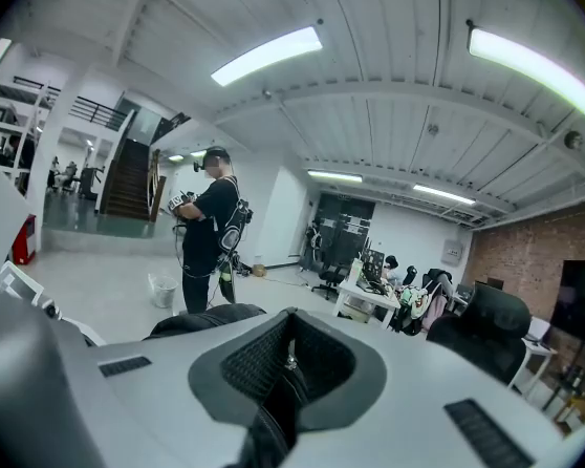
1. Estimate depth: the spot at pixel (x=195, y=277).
104.8 centimetres
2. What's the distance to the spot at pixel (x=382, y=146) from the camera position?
220.4 centimetres
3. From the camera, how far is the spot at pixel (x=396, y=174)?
271.3 centimetres
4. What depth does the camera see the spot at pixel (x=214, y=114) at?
239.8 centimetres
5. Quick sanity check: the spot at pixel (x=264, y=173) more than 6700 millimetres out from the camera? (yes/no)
No
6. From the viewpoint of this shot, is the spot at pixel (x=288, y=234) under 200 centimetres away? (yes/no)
No
